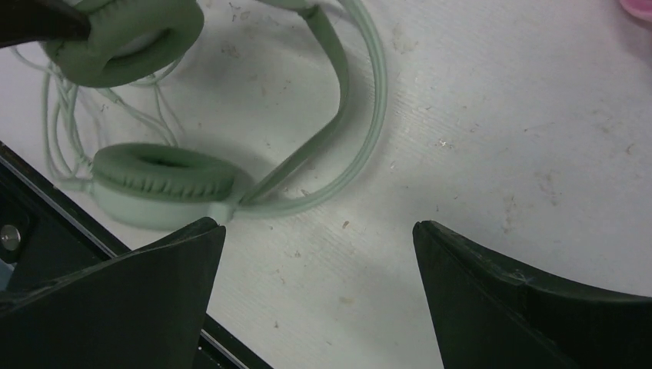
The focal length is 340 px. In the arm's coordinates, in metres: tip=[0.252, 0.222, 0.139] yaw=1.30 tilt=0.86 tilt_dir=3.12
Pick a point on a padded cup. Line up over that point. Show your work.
Padded cup: at (125, 19)
Spot straight below the gripper: (363, 199)
Gap right in the image ≈ -0.120 m
Gap up in the image ≈ 0.111 m
Image right, in the arm's axes = (cos(yaw), sin(yaw)) = (cos(1.30), sin(1.30)) = (0.267, 0.964)
Image up, in the arm's axes = (-sin(yaw), cos(yaw)) = (-0.964, 0.267)
Move = gap right * image right + gap up * image up = -0.120 * (0.267, 0.964) + 0.111 * (-0.964, 0.267) = (-0.139, -0.086) m
New position = tip + move = (0.252, 0.222) + (-0.139, -0.086) = (0.113, 0.136) m
Length of the move = sqrt((-0.139)^2 + (-0.086)^2) = 0.163 m
Lined up before moving (within 0.02 m)? 0.163 >= 0.02, so no
